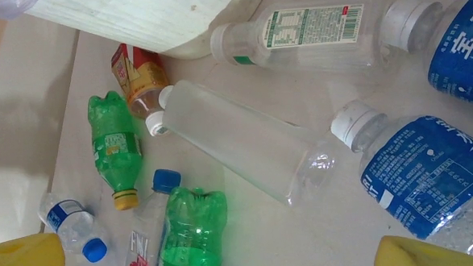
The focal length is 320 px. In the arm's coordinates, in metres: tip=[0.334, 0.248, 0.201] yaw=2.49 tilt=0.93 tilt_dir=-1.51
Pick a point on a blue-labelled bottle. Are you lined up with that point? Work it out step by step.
Blue-labelled bottle: pixel (418, 176)
Spot straight below the gripper: (386, 219)
Gap right in the picture ≈ 0.034 m
Gap up in the picture ≈ 0.027 m
Picture right, in the arm's axes = (cos(yaw), sin(yaw)) = (cos(2.49), sin(2.49)) = (-0.795, 0.606)
Picture up, in the arm's axes = (-sin(yaw), cos(yaw)) = (-0.606, -0.795)
Move = gap right × picture right + gap up × picture up = 0.034 × (-0.795, 0.606) + 0.027 × (-0.606, -0.795) = (-0.043, -0.001) m
Target = tip + move = (0.334, 0.248) + (-0.043, -0.001) = (0.291, 0.247) m
Distance to move = √((-0.043)² + (-0.001)²) = 0.043 m
Lined up (within 0.02 m)? 0.043 ≥ 0.02, so no
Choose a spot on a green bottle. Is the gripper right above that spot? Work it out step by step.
Green bottle: pixel (189, 255)
Spot straight below the gripper: (386, 219)
Gap right in the picture ≈ -0.156 m
Gap up in the picture ≈ -0.037 m
Picture right, in the arm's axes = (cos(yaw), sin(yaw)) = (cos(2.49), sin(2.49)) = (-0.795, 0.606)
Picture up, in the arm's axes = (-sin(yaw), cos(yaw)) = (-0.606, -0.795)
Move = gap right × picture right + gap up × picture up = -0.156 × (-0.795, 0.606) + (-0.037) × (-0.606, -0.795) = (0.146, -0.065) m
Target = tip + move = (0.334, 0.248) + (0.146, -0.065) = (0.480, 0.183) m
Distance to move = √(0.146² + (-0.065)²) = 0.160 m
Lined up (within 0.02 m)? 0.160 ≥ 0.02, so no
